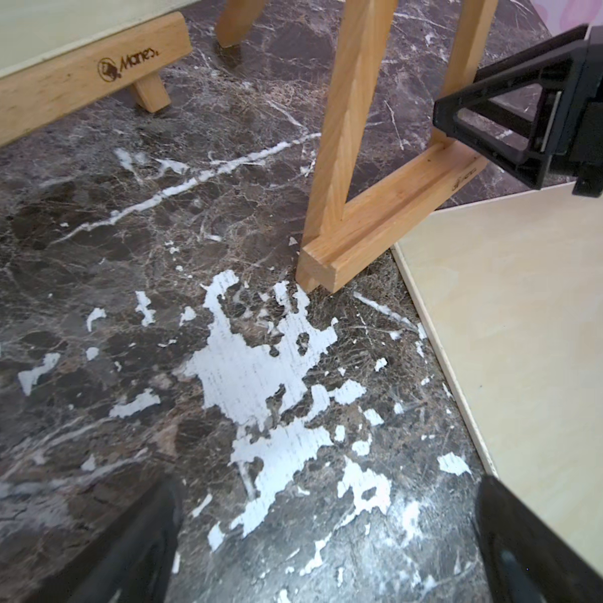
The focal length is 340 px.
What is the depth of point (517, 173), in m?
0.210
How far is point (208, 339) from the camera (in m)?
0.204
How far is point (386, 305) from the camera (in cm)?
25.9
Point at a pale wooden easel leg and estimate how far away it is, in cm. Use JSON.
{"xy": [366, 21], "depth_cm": 13.5}
